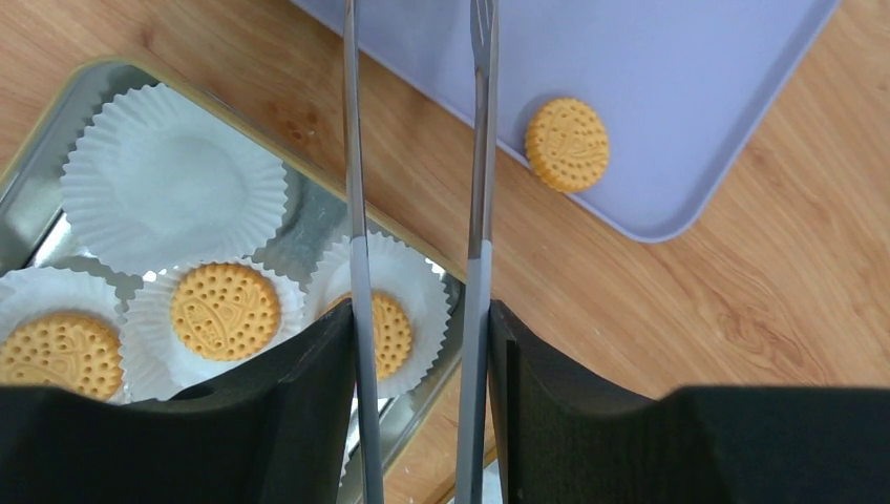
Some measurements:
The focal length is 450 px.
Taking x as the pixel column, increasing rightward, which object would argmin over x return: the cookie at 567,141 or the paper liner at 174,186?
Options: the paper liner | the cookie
the paper liner

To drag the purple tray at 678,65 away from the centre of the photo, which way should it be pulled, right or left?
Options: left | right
right

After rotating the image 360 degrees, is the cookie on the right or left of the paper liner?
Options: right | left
right

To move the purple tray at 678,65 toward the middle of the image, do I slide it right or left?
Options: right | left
left

